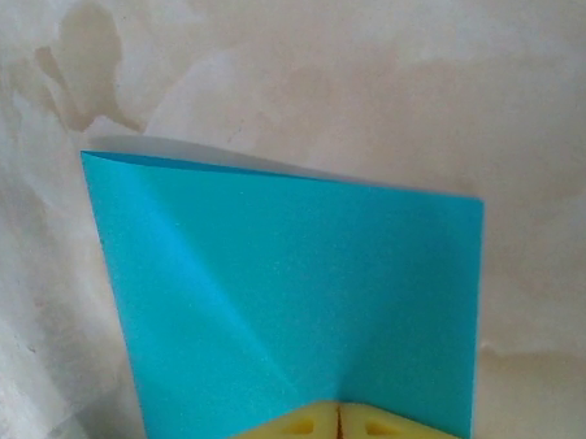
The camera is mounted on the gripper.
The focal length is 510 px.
**Check if the spot at 274,56 is closer to camera than the spot at 225,378. Yes or no?**
Yes

**How far is the spot at 105,125 from me, looking through this camera, in centimetres? Digits only.**
12.1

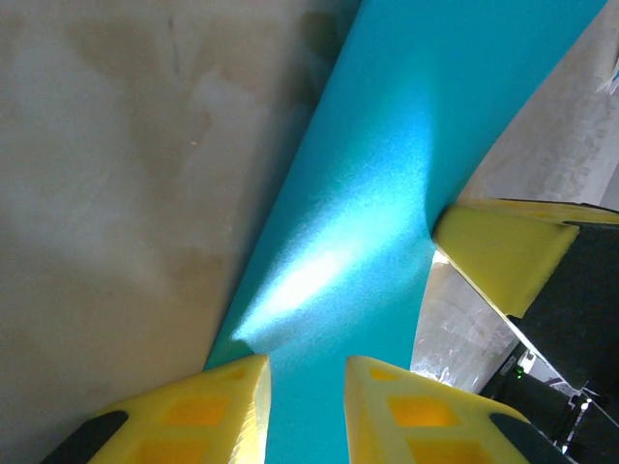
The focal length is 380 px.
**Check if the spot at 586,374 is closer to camera than the spot at 118,352. Yes or no?**
No

**How far is the spot at 501,234 from me, looking through this camera, in centimetres? Digits only.**
12.2

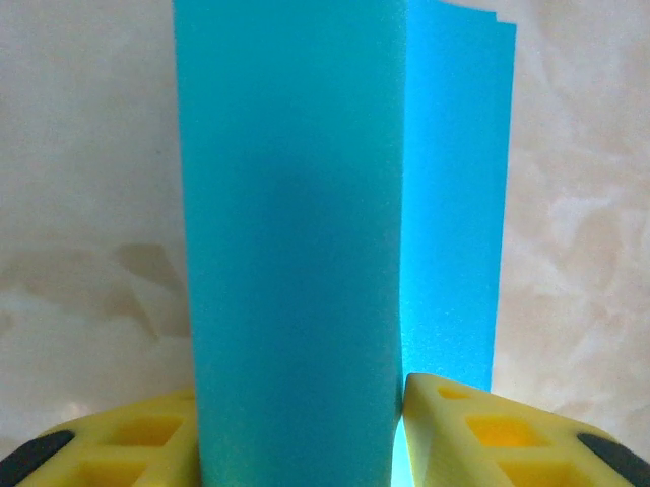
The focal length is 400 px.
**Check if the spot at 153,384 is closer to camera than the spot at 527,323. Yes or no?**
Yes

**How far is the spot at 271,269 from me, looking through this camera, in centimetres? Digits only.**
5.0

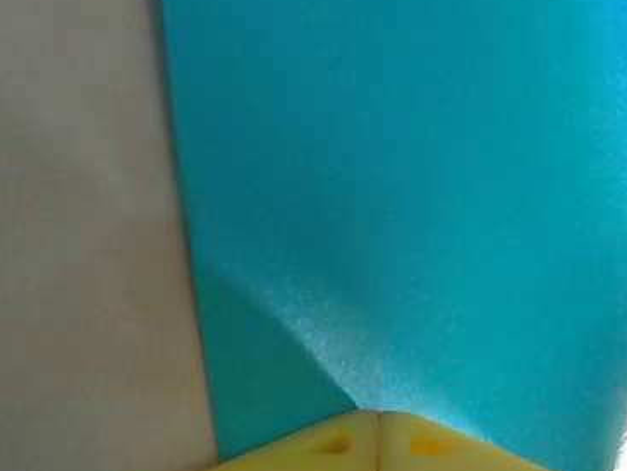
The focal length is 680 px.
**How far is the spot at 478,42 from me, looking through this camera, in centimetres? Digits only.**
7.9

